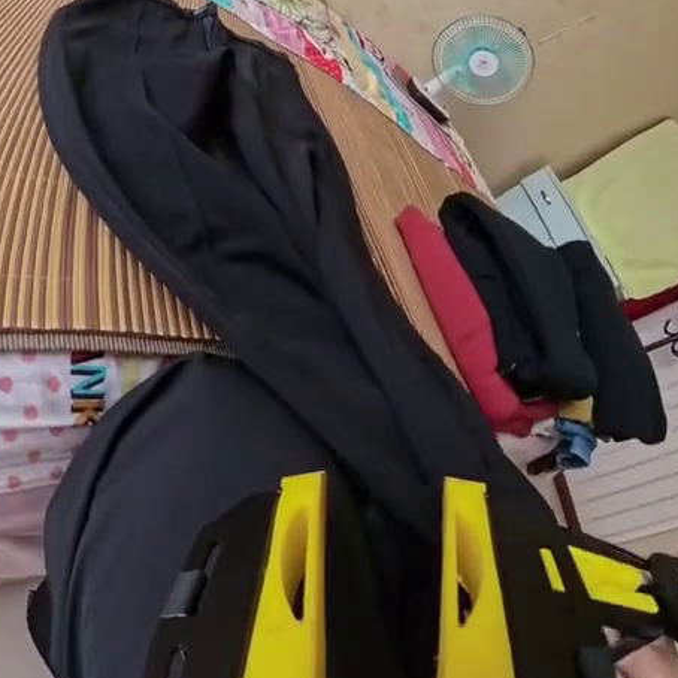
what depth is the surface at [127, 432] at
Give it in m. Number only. 0.260
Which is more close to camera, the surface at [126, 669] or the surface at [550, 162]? surface at [126, 669]
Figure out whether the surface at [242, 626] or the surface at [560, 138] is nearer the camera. surface at [242, 626]
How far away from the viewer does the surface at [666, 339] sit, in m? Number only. 2.267
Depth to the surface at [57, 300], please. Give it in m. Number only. 0.320
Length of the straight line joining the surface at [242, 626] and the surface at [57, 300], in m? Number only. 0.344
